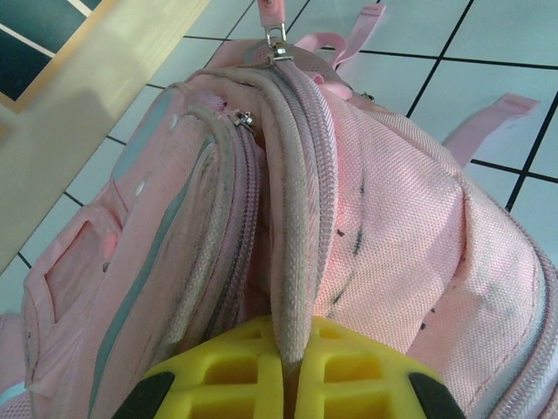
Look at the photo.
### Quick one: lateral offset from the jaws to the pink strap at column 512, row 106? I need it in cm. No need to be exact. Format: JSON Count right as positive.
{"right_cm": 19}

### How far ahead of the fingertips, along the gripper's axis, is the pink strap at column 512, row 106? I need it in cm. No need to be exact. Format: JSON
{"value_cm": 21}

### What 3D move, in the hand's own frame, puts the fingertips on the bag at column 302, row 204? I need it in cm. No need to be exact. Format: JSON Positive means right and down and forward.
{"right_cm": 0, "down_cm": -4, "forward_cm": 0}

